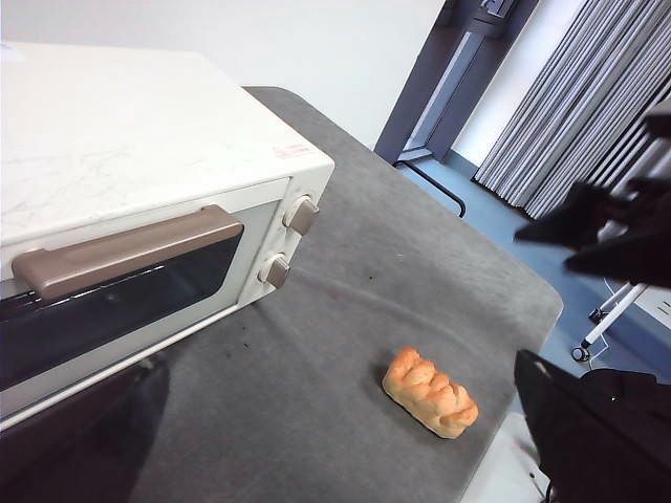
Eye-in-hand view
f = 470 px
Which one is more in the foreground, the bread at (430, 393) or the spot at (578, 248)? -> The spot at (578, 248)
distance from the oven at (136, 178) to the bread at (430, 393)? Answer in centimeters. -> 36.5cm
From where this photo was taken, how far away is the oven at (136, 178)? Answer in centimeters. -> 29.9cm
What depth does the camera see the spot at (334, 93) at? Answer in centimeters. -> 133.4cm
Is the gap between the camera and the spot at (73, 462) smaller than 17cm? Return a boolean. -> True
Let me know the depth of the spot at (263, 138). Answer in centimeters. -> 41.5cm
